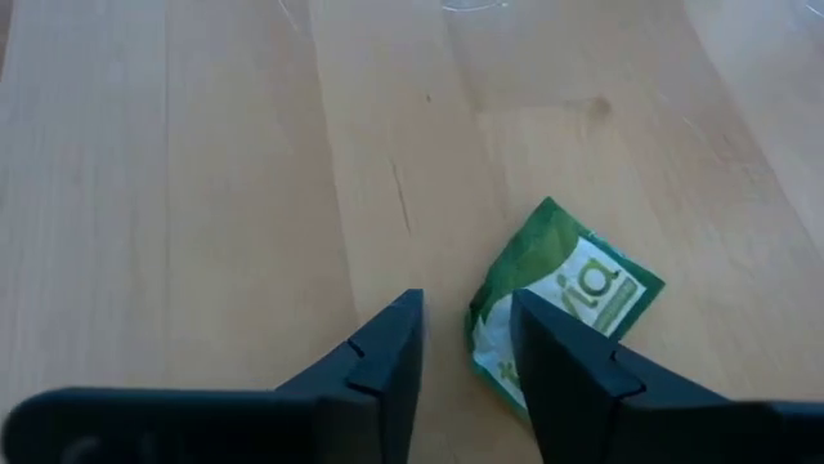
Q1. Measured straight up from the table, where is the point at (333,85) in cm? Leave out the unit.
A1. 0.0

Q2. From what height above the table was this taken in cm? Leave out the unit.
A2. 10.1

